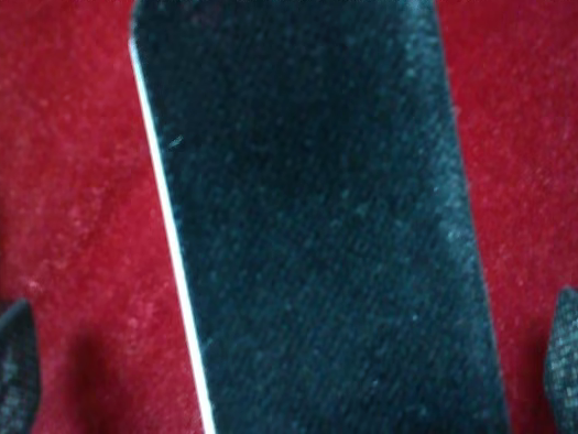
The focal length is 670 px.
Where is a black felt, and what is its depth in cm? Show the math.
Location: (290, 56)
Endpoints: (176, 224), (463, 173)
Apparent size = √((463 − 176)² + (224 − 173)²) = 291 px
Physical size ≈ 5.3 cm
Depth = focal length × physical size ÷ apparent size = 670 × 5.3 ÷ 291 = 12.2 cm
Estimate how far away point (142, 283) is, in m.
0.150
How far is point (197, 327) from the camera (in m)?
0.122
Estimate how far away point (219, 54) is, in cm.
11.9
